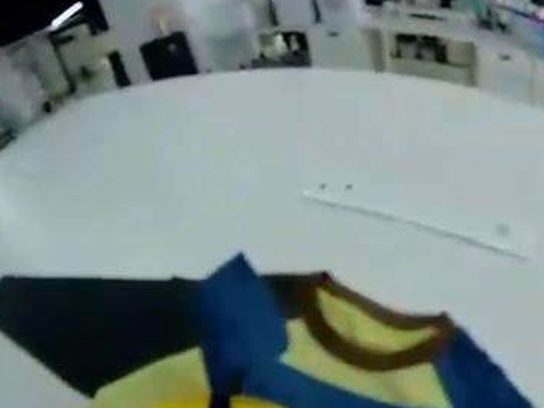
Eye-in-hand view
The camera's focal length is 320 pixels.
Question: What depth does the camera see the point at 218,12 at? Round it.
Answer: Around 253 centimeters.

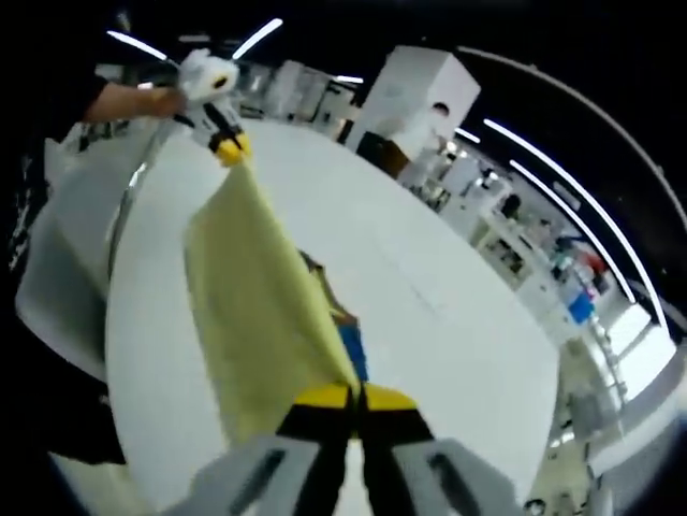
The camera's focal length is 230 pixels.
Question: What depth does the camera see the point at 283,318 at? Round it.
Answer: Around 14 centimeters.

